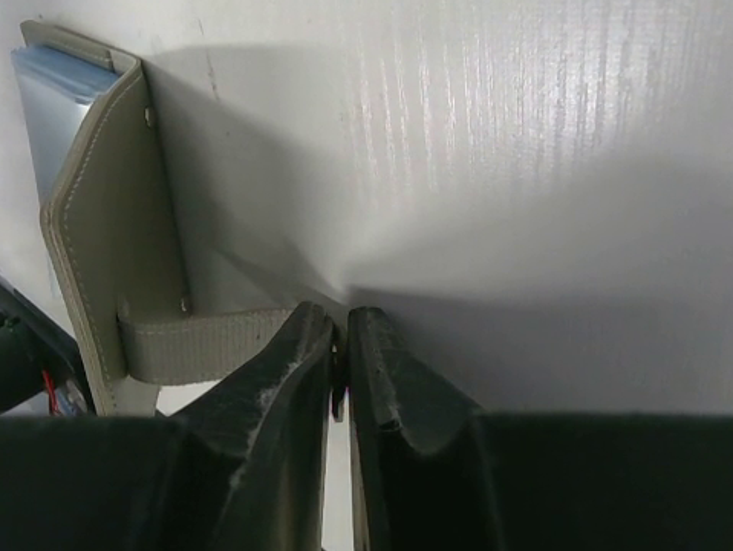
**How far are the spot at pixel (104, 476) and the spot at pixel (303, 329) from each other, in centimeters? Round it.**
8cm

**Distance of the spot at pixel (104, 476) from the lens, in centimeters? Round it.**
3cm

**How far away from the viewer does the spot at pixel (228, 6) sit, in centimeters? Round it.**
14cm

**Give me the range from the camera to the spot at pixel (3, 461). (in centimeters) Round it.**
3cm

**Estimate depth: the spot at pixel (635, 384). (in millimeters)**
107mm

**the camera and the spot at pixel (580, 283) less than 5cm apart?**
no

